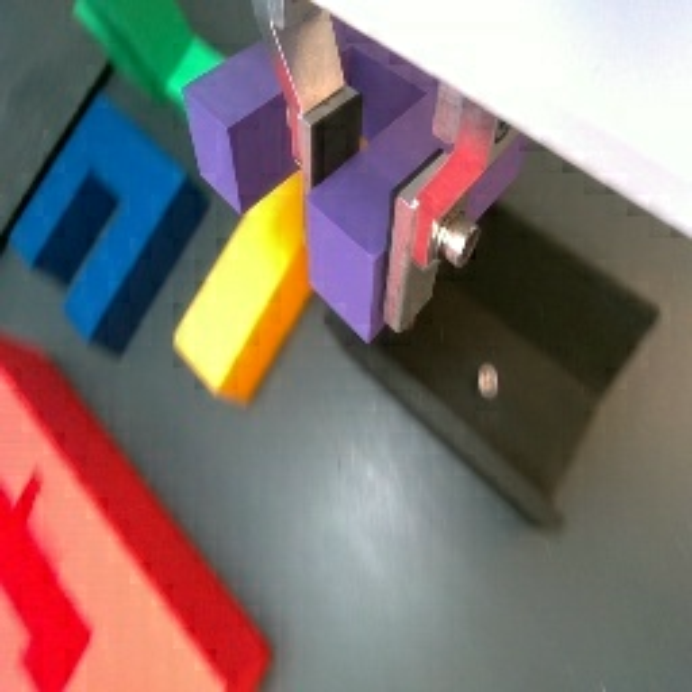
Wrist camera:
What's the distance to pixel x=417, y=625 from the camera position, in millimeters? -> Around 212 mm
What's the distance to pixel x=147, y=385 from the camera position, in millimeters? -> Around 278 mm
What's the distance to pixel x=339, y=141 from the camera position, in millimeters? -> Around 145 mm
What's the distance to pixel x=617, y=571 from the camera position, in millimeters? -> Around 196 mm
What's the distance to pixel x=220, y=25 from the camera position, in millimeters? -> Around 325 mm
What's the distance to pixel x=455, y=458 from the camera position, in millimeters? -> Around 223 mm
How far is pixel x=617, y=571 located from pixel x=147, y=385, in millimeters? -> Around 276 mm
